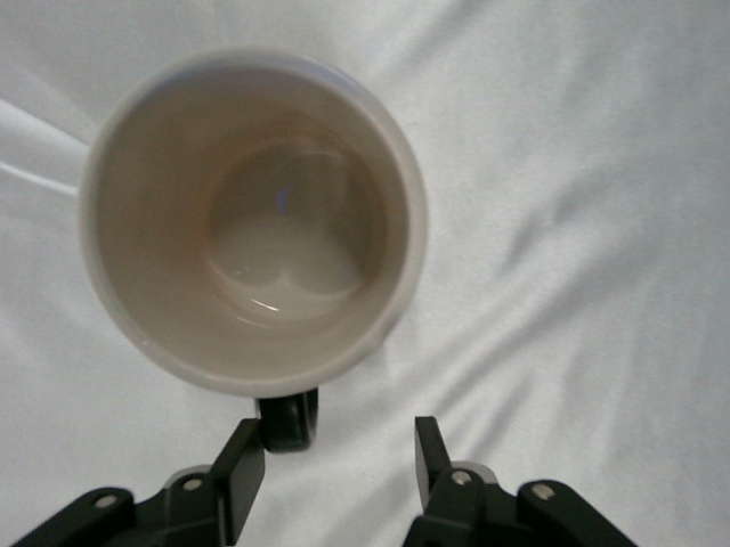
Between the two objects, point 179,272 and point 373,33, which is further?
point 373,33

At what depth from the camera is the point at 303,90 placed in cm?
17.3

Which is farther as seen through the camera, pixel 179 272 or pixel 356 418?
pixel 356 418

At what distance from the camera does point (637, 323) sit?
21.2 cm

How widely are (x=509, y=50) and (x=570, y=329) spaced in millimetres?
133

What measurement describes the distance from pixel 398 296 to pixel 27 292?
0.552 feet

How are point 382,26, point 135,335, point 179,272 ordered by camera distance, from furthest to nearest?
1. point 382,26
2. point 179,272
3. point 135,335

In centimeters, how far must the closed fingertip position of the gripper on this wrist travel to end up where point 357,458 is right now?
5.5

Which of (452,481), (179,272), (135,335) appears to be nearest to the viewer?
(452,481)

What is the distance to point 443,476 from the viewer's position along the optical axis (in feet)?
0.378

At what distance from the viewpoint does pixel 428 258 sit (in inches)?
8.05

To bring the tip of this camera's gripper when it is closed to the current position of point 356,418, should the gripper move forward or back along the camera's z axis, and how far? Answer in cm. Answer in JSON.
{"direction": "forward", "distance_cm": 4.5}

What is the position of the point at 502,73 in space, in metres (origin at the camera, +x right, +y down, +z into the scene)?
(0.061, -0.092, 0.199)

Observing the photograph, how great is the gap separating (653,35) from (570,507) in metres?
0.210

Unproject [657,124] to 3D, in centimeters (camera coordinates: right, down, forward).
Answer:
(13.5, -7.0, 20.4)

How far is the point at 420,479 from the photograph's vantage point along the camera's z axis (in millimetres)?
147

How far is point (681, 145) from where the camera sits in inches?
8.08

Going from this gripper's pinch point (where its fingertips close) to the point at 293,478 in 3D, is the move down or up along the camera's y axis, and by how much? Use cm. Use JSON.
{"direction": "down", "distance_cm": 3.7}

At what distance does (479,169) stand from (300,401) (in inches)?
5.06

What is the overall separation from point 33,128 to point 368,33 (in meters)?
0.154

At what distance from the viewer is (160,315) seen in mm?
152

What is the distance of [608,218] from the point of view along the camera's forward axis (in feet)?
0.676

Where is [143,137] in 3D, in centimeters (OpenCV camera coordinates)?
(-7.8, -4.8, 15.2)

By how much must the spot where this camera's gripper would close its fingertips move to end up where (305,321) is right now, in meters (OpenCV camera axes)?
(-0.017, -0.039, 0.035)

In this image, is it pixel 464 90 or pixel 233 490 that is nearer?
pixel 233 490

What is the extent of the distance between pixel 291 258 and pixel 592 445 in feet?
0.568

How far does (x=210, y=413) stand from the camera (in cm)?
20.5
